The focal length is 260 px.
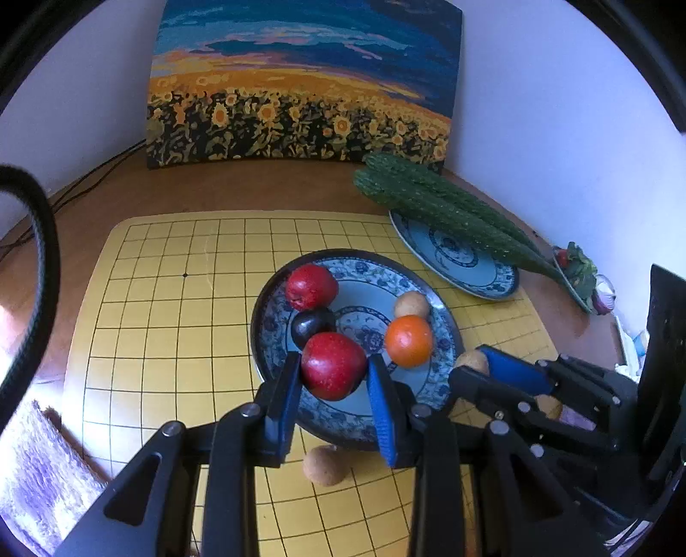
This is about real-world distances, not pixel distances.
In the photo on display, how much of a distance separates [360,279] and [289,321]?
69 millimetres

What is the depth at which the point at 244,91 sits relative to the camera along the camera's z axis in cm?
25.2

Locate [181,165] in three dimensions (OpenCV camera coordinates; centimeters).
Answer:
(-19.9, -16.7, 27.7)

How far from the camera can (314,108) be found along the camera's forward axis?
0.982 ft

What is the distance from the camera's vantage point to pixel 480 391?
4.48 inches

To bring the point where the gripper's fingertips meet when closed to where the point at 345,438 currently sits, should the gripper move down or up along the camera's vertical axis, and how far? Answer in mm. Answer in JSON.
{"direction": "down", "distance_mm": 43}

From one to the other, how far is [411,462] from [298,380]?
5.6 centimetres

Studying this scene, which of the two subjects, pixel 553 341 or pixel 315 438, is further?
pixel 553 341

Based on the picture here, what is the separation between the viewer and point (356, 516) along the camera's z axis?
106 millimetres

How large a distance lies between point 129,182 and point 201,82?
6.15 inches

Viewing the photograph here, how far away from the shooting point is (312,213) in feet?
0.84

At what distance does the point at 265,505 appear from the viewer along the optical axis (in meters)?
0.10

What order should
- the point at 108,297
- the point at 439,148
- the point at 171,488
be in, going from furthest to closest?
the point at 439,148 → the point at 108,297 → the point at 171,488

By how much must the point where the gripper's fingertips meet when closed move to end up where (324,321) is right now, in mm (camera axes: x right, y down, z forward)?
(-4, -18, 14)

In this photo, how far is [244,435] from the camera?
6.7cm

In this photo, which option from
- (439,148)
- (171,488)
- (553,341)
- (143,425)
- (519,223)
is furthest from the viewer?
(519,223)

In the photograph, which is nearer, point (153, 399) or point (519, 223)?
point (153, 399)

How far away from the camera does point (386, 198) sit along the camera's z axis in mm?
235

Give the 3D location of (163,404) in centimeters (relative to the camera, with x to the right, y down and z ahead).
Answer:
(-9.7, 6.5, 11.9)

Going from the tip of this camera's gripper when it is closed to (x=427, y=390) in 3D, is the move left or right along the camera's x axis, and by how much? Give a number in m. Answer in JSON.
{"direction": "right", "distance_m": 0.064}

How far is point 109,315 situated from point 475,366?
0.796 feet

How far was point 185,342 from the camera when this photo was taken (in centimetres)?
14.7

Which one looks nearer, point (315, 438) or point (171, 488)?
point (171, 488)

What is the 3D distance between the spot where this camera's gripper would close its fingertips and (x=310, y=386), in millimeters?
25

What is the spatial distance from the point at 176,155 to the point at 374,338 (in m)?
0.33

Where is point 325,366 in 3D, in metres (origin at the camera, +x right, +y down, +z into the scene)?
(-0.003, 0.030, 0.105)

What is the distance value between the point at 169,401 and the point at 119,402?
0.04m
